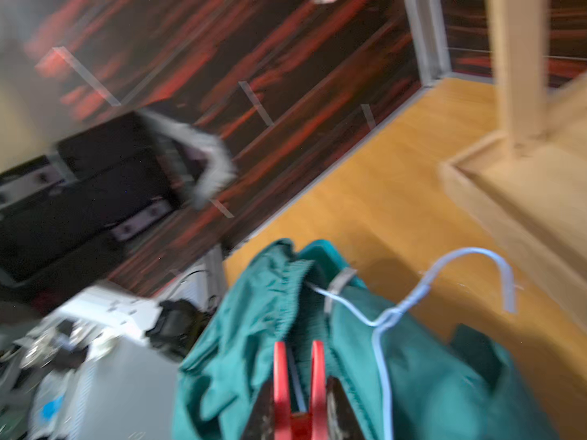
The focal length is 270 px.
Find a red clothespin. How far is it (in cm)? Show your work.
Position in the image: (300, 429)
Endpoints: (274, 412), (326, 412)
Size in pixels = 326 − 274 = 52 px
Real size ≈ 1.6 cm
Depth = focal length × real size / size in pixels = 270 × 1.6 / 52 = 8.3 cm
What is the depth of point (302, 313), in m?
0.31
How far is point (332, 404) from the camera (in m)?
0.08
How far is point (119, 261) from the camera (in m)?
0.15
